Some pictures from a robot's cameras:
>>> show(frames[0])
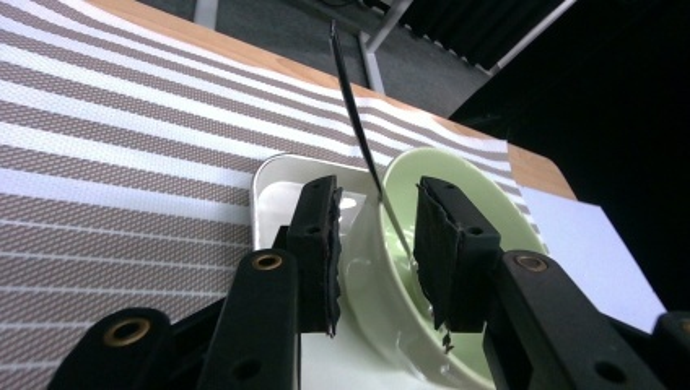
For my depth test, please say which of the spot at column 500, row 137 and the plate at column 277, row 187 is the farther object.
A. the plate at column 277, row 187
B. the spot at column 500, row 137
B
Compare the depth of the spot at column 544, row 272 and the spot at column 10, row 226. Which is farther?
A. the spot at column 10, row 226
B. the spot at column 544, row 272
A
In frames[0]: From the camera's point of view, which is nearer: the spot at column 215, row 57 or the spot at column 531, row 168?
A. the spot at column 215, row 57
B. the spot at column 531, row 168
A
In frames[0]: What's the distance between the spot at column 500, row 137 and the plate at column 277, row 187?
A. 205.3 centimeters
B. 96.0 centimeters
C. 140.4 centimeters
C
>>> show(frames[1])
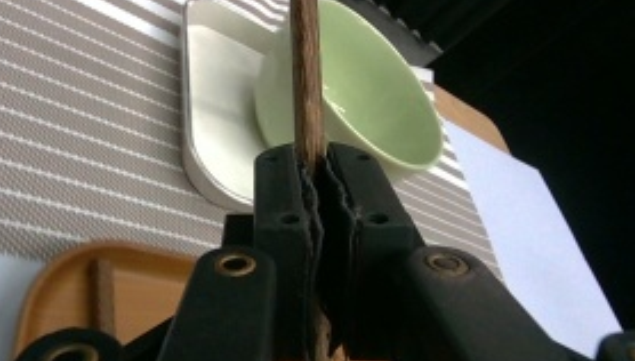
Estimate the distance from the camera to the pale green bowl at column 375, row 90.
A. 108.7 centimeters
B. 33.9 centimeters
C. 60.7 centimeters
B
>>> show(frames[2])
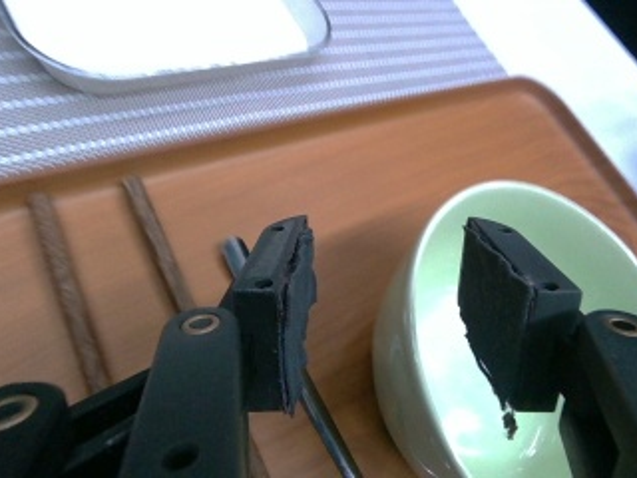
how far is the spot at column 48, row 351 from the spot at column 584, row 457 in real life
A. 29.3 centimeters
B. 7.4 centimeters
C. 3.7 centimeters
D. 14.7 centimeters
D
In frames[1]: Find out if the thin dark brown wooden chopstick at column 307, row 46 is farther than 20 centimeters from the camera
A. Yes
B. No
B
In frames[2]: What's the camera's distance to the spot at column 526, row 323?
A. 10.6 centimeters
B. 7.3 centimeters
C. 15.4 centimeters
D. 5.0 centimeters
B
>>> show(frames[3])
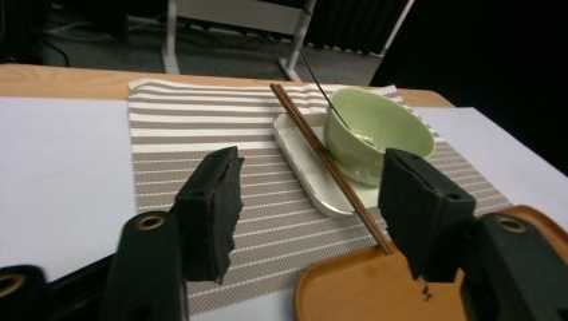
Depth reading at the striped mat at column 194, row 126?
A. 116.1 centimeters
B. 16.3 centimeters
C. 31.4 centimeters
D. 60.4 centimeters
C
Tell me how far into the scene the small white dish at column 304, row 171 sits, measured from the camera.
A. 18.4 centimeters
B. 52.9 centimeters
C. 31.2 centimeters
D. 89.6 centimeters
C
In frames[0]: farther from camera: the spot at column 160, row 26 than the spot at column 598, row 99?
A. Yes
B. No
B
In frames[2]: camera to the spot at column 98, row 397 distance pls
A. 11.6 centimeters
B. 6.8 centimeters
B
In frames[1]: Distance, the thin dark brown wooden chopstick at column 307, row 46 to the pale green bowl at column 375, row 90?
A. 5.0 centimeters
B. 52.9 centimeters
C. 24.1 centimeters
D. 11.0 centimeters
C
